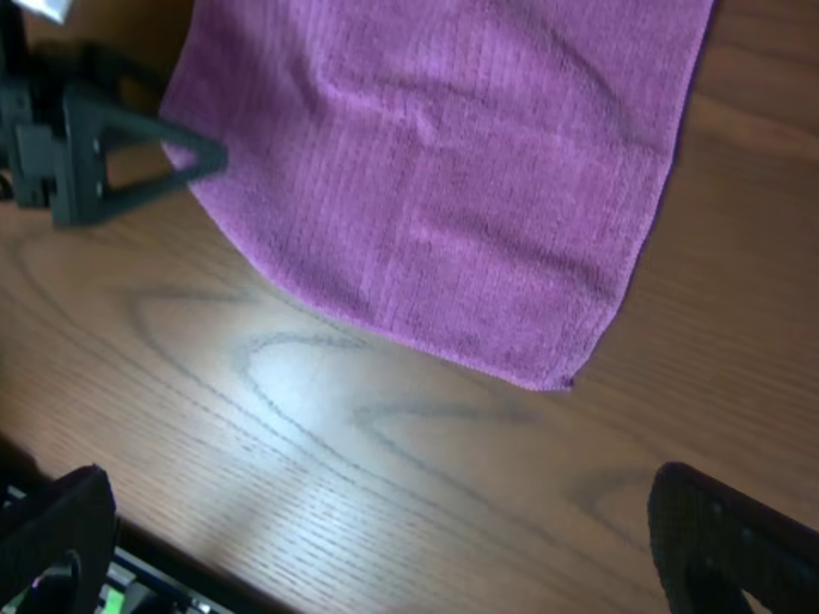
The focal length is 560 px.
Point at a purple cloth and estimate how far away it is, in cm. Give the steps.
Location: (444, 128)
Opposite edges: (197, 194), (659, 194)
Span in pixels = 659 − 197 = 462 px
Physical span ≈ 27.9 cm
Depth = focal length × physical span ÷ span in pixels = 560 × 27.9 ÷ 462 = 33.8 cm
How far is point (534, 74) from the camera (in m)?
0.311
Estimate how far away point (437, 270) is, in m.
0.338
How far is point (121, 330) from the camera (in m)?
0.406
